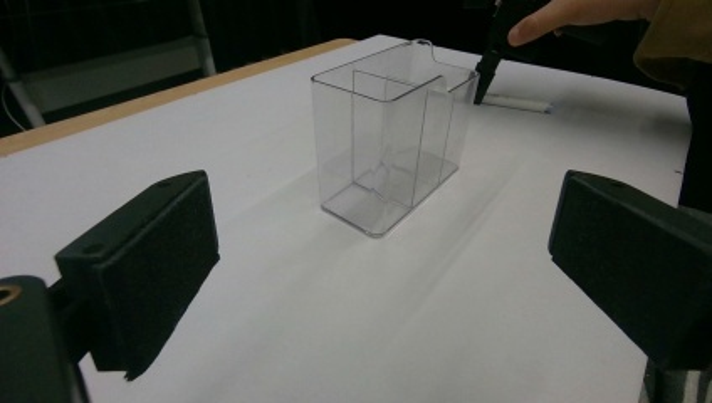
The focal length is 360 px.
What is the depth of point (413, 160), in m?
0.248
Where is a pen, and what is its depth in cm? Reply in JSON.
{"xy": [521, 103], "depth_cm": 43.1}
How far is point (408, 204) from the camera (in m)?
0.272
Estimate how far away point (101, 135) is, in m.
0.382
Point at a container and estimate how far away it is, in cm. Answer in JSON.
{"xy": [390, 143], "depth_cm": 21.5}
